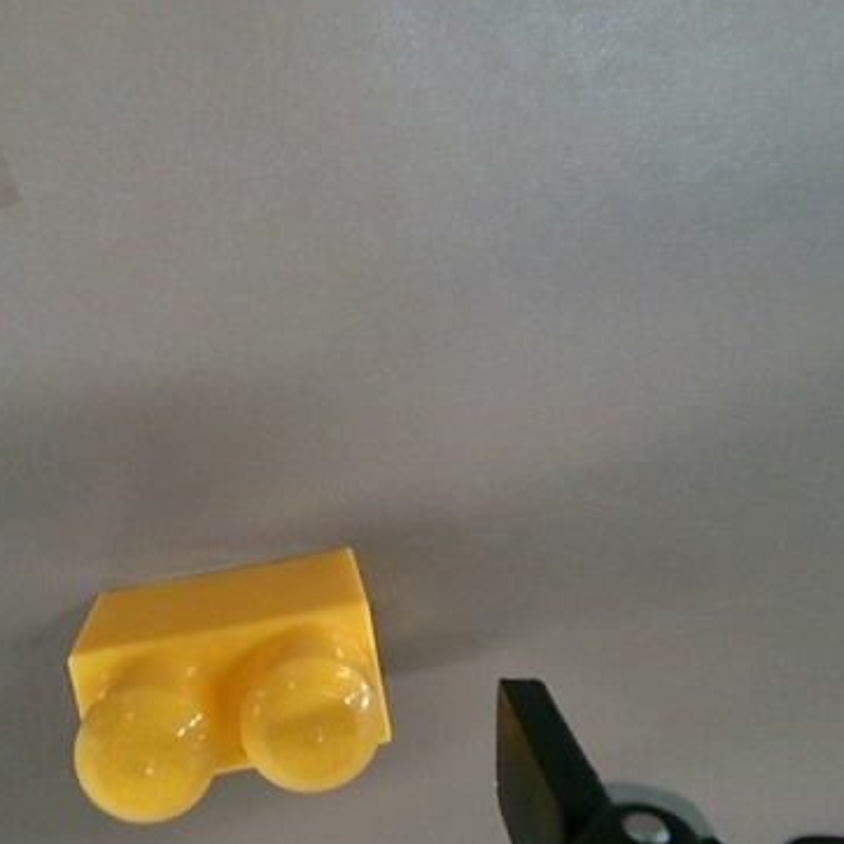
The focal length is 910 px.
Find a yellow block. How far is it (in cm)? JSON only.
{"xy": [245, 665], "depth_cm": 18.2}
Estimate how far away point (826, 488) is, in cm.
22.0
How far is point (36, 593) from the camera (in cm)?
21.5
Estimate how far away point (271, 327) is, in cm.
21.1
